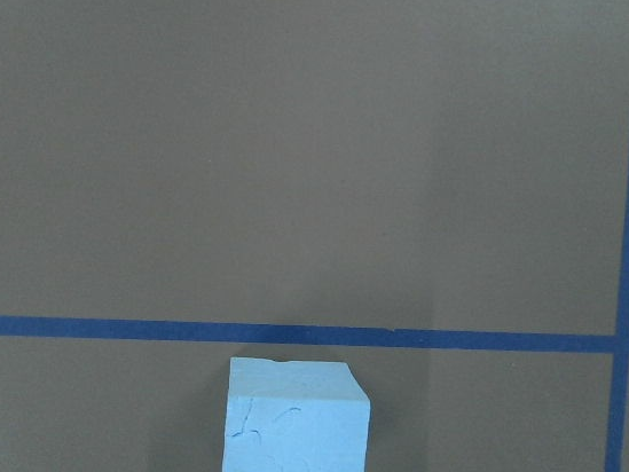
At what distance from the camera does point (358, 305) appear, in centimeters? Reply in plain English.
Close to 28.2 centimeters.
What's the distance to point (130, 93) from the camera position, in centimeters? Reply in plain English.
26.3 centimeters from the camera.
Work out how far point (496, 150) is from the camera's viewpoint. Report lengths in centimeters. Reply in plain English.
28.7 centimeters from the camera.
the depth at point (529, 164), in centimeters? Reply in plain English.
It's roughly 28.9 centimeters from the lens.
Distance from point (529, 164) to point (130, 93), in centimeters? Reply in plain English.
I get 21.2 centimeters.
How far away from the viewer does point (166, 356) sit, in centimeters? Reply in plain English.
Maybe 27.2 centimeters.
